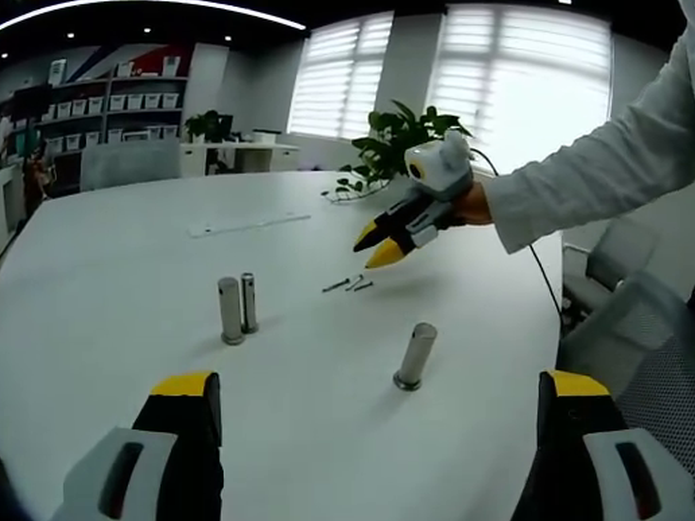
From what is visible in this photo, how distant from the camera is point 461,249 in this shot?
61.5 cm

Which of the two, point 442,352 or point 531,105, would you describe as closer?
point 442,352

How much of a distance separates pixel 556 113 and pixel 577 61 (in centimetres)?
59.8

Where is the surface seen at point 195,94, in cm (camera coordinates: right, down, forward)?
(-277.5, -287.0, 388.7)

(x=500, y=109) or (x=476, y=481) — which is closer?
(x=476, y=481)

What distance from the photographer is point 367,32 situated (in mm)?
2759

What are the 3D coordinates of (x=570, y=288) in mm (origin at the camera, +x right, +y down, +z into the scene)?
(1132, 158, 1122)

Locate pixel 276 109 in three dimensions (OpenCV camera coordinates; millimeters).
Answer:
(-1218, -2462, 4119)

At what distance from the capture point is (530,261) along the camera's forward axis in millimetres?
619

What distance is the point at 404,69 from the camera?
2471 millimetres

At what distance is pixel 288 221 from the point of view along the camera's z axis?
2.047 feet

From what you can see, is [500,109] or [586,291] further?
[500,109]

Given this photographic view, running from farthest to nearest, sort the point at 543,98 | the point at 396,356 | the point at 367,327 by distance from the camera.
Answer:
the point at 543,98, the point at 367,327, the point at 396,356

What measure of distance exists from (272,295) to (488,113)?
256.2 cm

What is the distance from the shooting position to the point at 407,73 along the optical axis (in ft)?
8.06

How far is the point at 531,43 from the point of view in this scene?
1.57m

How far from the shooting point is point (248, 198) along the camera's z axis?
74.8 centimetres

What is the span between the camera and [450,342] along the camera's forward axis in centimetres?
30.6

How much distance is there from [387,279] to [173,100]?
5175 mm

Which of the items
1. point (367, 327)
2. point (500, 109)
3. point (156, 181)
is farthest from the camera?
point (500, 109)

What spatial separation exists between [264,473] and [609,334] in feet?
1.28

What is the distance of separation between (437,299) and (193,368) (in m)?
0.33

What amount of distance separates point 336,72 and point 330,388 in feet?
13.07
